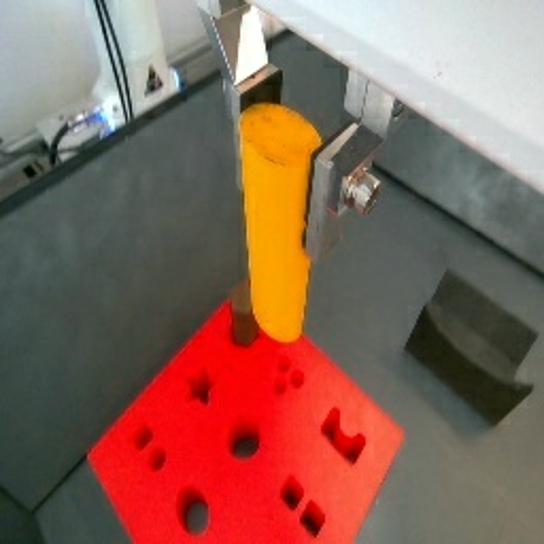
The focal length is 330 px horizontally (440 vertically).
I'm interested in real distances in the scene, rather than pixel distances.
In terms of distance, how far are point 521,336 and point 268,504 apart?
357mm

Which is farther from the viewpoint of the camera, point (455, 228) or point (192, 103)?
point (455, 228)

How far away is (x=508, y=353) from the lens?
0.428 meters

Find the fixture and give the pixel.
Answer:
[472,351]

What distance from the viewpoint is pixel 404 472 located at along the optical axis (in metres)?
0.369

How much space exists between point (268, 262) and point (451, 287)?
0.404 meters

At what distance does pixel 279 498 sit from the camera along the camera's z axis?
0.313m

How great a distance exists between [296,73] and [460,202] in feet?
1.038

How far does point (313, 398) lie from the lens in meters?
0.360

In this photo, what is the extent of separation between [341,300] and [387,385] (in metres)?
0.110

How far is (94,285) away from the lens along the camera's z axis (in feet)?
1.255

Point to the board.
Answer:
[171, 428]

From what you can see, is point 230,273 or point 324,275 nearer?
point 230,273

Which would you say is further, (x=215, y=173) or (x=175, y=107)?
(x=215, y=173)

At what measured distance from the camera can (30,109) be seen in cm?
73.9

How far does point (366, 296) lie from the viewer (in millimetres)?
488

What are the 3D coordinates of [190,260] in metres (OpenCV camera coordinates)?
(-0.100, -0.014, 0.445)

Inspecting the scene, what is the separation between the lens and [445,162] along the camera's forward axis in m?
0.565

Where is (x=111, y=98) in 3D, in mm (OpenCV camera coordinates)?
(-270, -231, 579)
